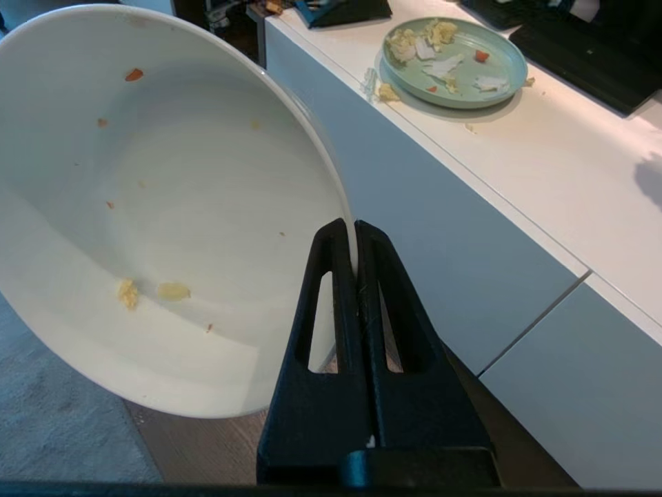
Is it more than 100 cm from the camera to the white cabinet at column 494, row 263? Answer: No
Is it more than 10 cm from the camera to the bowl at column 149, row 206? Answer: Yes
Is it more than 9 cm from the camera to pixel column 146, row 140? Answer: Yes
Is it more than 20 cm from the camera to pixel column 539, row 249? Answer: Yes
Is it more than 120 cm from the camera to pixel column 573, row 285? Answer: No
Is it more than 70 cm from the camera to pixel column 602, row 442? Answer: No
